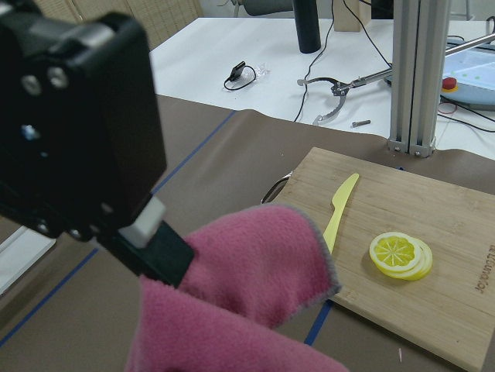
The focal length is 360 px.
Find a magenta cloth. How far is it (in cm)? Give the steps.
Position in the image: (261, 265)
Opposite edges: (225, 215), (282, 322)
Apparent span = √((282 − 225)² + (322 − 215)²) = 121 px
Physical span ≈ 6.6 cm
Distance from the camera = focal length × physical span / apparent span = 360 × 6.6 / 121 = 19.6 cm
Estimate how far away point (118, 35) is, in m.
0.09
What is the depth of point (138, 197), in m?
0.12
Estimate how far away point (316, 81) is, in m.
1.03
